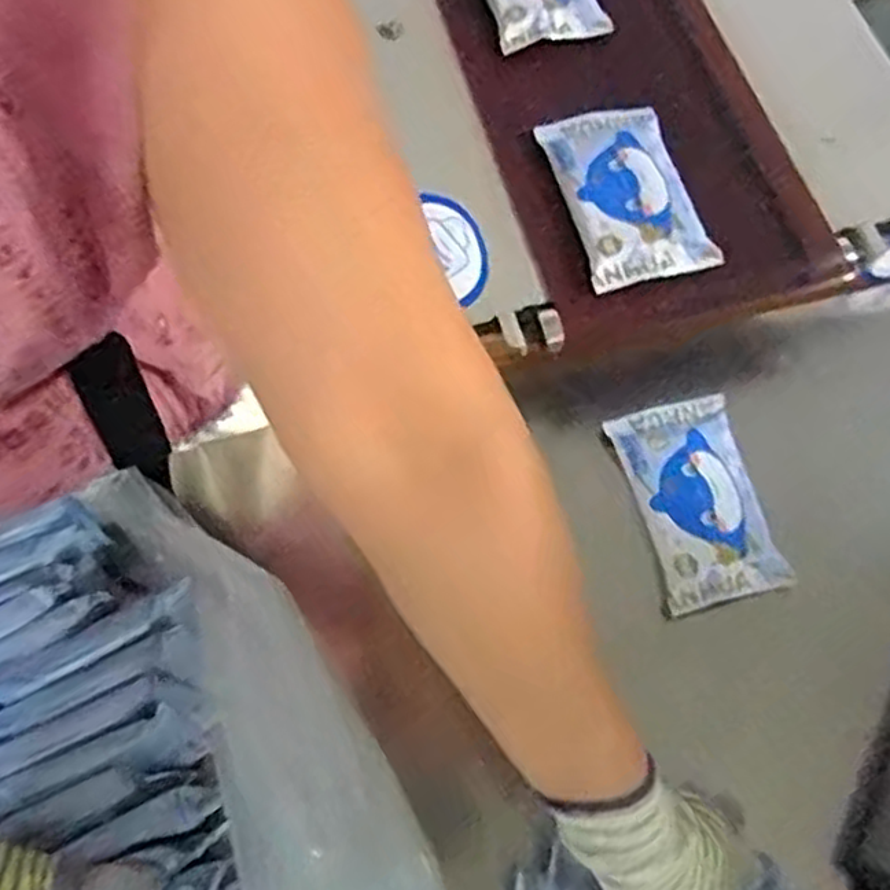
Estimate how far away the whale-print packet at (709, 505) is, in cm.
59.8
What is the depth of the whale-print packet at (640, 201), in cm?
60.9
